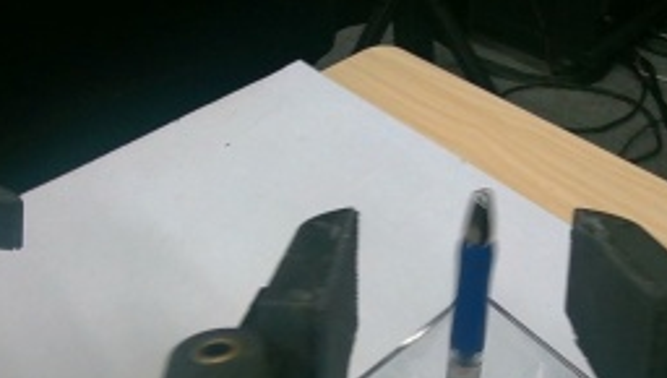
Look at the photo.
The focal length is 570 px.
> Quick one: depth of pixel (251, 61)?
Pixel (251, 61) sits about 130.9 cm away.
> dist pixel (532, 35) to pixel (251, 61)?
My estimate is 73.6 cm.
> Next: depth of pixel (144, 139) minus depth of pixel (379, 230).
Roughly 10.7 cm.
> camera to pixel (358, 350) distance pls
Depth: 29.0 cm.
> How far does pixel (532, 35) lie from the point of view of this shot?
Somewhere near 147.0 cm.
> Which one is less deep in the scene, pixel (597, 194) or pixel (280, 35)?
Pixel (597, 194), by the look of it.
> What is the distance between pixel (597, 194) and pixel (379, 230), measured point to point?
The distance is about 15.4 cm.
